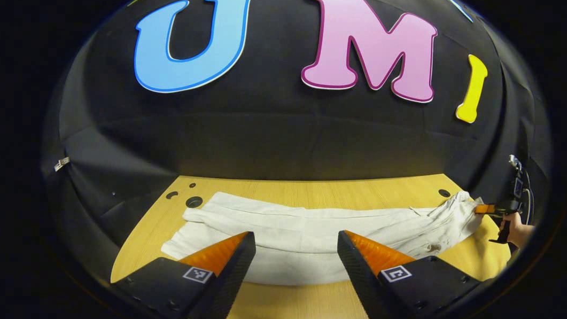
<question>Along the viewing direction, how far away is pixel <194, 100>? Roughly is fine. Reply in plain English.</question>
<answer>The camera is separated from pixel <194, 100> by 33 cm.</answer>
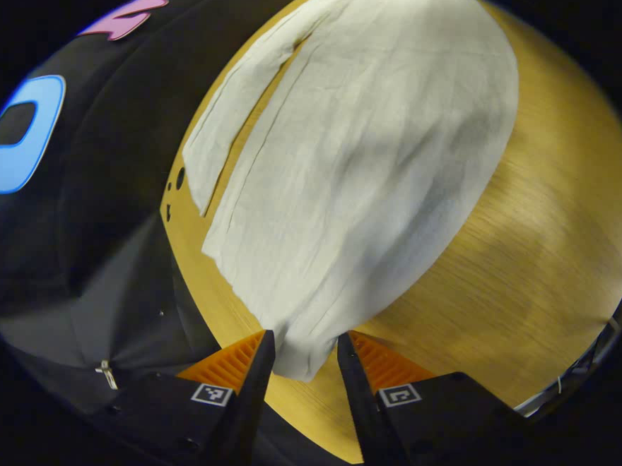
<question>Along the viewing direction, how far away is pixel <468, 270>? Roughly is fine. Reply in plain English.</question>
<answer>The camera is separated from pixel <468, 270> by 10 cm.</answer>
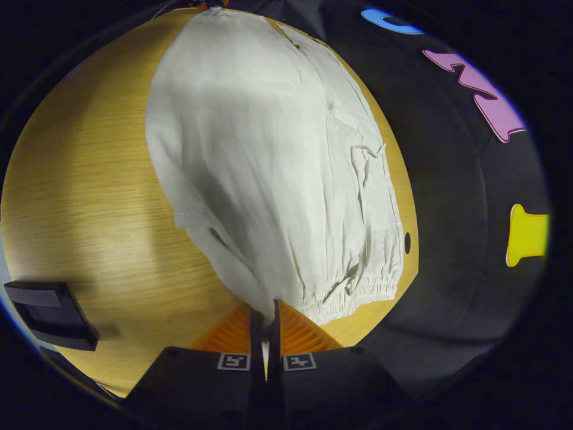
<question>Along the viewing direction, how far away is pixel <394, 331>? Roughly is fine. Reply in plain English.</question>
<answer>The camera is separated from pixel <394, 331> by 44 cm.</answer>
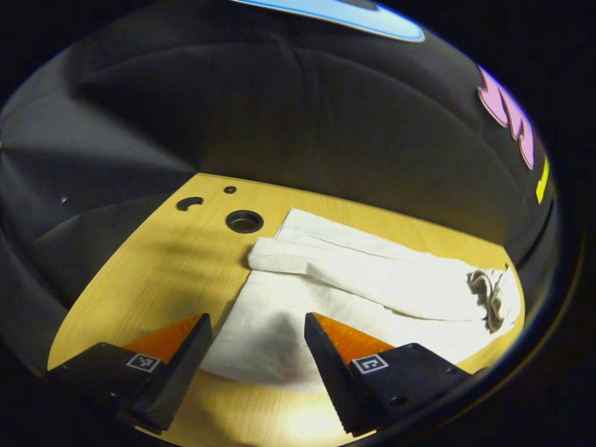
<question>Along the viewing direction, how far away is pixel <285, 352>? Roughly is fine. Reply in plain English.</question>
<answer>The camera is separated from pixel <285, 352> by 14 cm.</answer>
